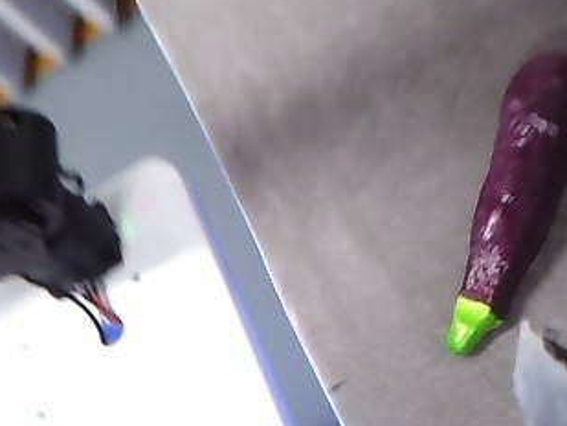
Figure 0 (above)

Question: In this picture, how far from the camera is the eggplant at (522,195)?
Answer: ~423 millimetres

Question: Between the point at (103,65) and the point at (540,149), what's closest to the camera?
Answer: the point at (540,149)

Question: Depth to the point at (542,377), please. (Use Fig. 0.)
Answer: ~127 millimetres

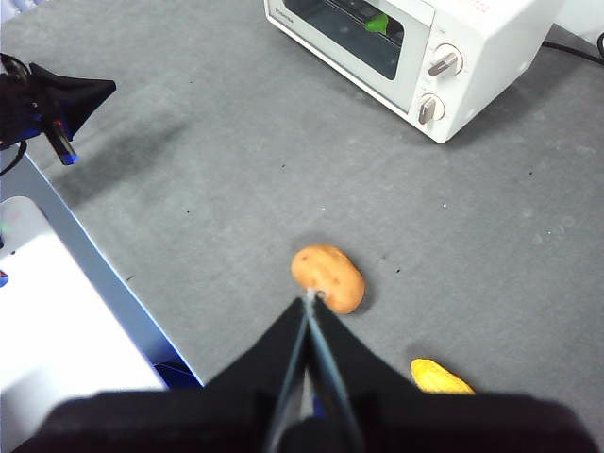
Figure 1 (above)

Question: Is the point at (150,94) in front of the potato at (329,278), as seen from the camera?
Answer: no

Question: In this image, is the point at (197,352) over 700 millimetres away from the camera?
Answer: no

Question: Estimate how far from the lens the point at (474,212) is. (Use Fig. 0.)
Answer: ~463 millimetres

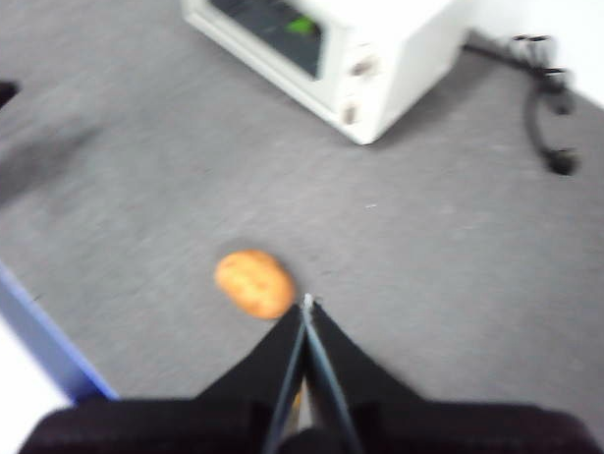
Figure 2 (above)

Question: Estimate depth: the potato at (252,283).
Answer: ~471 millimetres

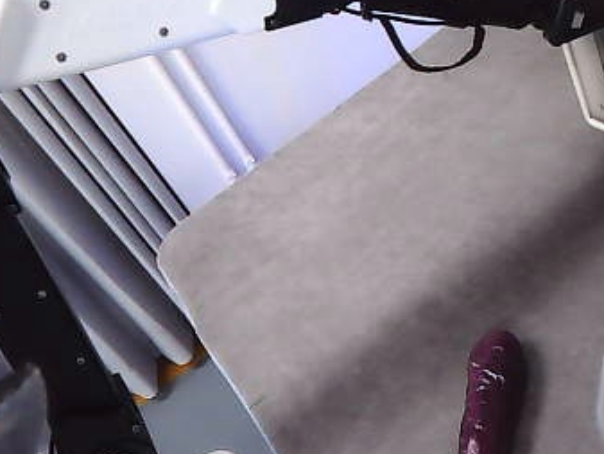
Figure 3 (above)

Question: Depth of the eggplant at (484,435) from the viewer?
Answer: ~570 millimetres

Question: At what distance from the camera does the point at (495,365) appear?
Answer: ~597 millimetres

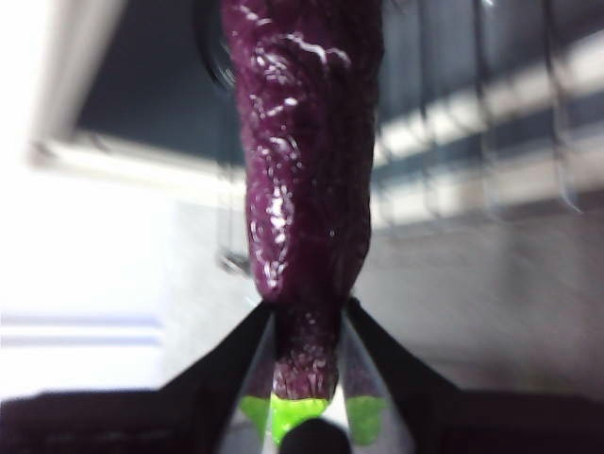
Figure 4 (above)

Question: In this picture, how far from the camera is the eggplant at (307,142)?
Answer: ~103 millimetres

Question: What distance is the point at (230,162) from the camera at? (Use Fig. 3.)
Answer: ~1673 millimetres

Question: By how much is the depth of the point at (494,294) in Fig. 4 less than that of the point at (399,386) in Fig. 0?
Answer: 231 millimetres

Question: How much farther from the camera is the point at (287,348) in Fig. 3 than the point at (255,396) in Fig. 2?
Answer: 680 millimetres

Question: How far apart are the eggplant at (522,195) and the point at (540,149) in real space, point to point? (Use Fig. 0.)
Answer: ~25 millimetres

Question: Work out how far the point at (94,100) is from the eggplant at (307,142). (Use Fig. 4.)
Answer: ~212 millimetres

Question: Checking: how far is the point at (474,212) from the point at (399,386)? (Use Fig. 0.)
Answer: ~104 millimetres

